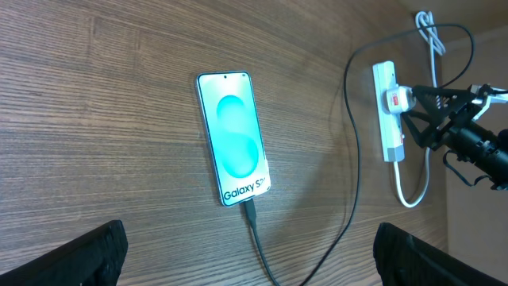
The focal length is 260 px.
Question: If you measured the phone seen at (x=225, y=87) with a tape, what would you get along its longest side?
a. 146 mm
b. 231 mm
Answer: a. 146 mm

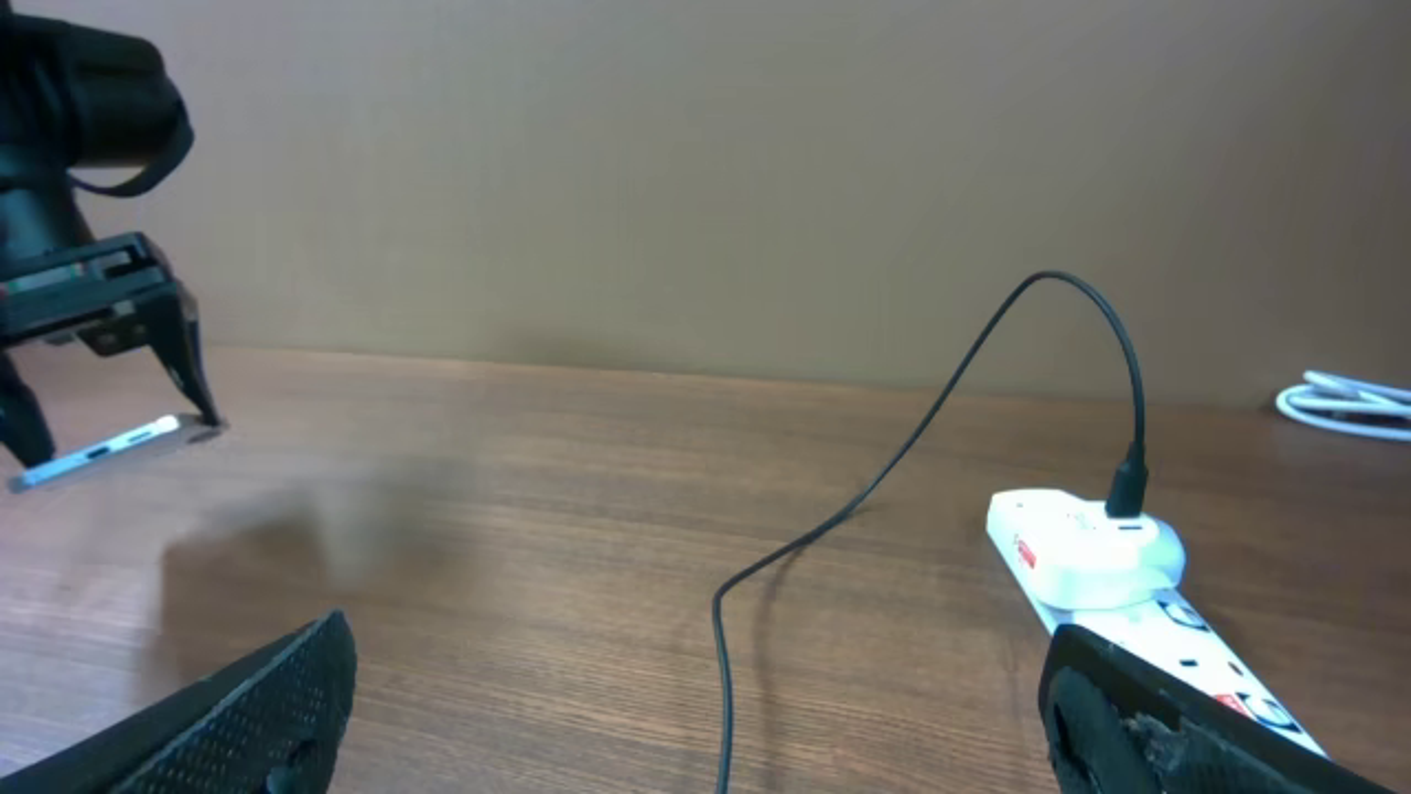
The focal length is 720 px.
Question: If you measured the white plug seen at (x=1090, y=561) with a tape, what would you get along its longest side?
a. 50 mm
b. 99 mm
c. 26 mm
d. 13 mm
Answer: b. 99 mm

